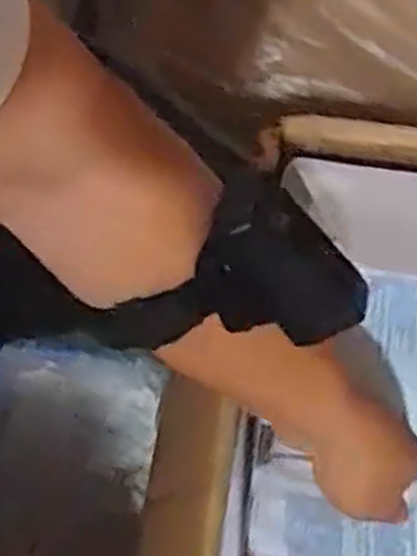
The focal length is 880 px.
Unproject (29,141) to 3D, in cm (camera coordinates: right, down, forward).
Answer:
(-5.9, -4.5, 28.6)

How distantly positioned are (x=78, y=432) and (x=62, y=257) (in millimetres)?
639

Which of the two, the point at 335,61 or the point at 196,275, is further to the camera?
the point at 335,61

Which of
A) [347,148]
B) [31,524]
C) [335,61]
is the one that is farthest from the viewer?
[31,524]

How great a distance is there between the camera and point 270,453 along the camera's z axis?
563 millimetres

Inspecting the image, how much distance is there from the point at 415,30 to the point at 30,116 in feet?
1.112

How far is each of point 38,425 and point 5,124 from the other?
2.344 feet

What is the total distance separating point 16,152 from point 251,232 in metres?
0.083

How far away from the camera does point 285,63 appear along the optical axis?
0.583 m

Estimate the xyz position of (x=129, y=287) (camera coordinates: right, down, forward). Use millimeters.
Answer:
(-30, 3, 348)

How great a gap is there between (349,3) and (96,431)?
56.9cm

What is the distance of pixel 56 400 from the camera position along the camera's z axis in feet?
3.152

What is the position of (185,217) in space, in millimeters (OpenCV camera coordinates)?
(-8, -21, 306)

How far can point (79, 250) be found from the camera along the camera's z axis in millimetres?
337

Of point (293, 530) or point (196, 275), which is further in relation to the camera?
point (293, 530)

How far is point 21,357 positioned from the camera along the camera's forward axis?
96.6 cm

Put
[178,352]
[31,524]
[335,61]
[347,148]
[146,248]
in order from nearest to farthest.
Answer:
[146,248]
[178,352]
[347,148]
[335,61]
[31,524]

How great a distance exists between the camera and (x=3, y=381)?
971 mm

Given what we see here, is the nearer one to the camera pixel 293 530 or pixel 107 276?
pixel 107 276

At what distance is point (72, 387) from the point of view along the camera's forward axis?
963 millimetres

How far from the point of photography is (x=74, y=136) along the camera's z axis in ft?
0.945

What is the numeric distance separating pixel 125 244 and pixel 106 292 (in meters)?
0.038

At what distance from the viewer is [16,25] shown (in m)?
0.264
